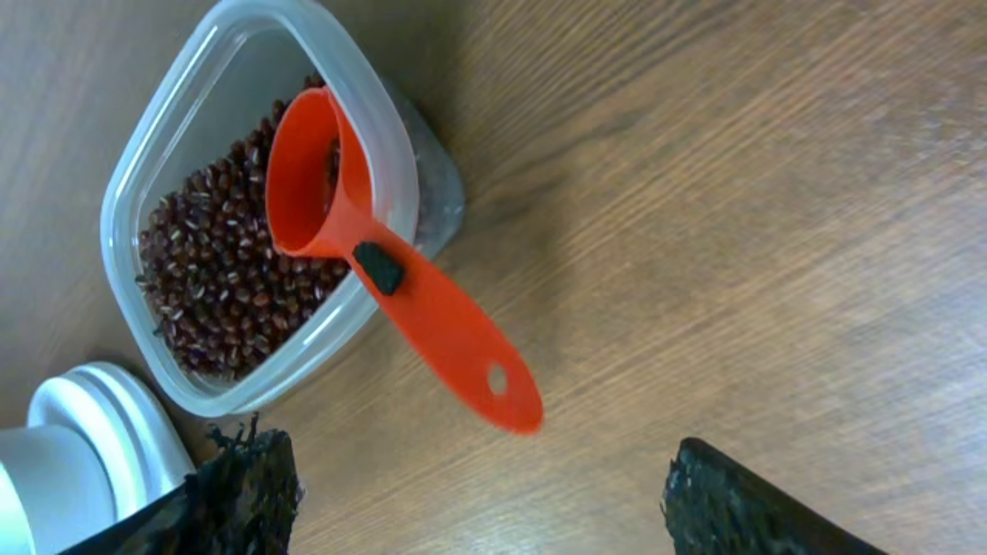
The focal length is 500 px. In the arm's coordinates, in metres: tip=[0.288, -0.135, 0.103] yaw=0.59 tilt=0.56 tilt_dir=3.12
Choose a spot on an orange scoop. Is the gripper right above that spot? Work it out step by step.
Orange scoop: pixel (468, 355)
Spot straight below the gripper: (528, 423)
Gap right in the picture ≈ -0.017 m
Gap up in the picture ≈ 0.013 m
Picture right, in the arm's axes = (cos(yaw), sin(yaw)) = (cos(0.59), sin(0.59)) = (0.831, 0.556)
Picture up, in the arm's axes = (-sin(yaw), cos(yaw)) = (-0.556, 0.831)
Move = gap right * picture right + gap up * picture up = -0.017 * (0.831, 0.556) + 0.013 * (-0.556, 0.831) = (-0.021, 0.001) m
Target = tip + move = (0.288, -0.135) + (-0.021, 0.001) = (0.267, -0.134) m
Distance to move = sqrt((-0.021)^2 + 0.001^2) = 0.021 m
Lined up (within 0.02 m)? 0.021 >= 0.02, so no
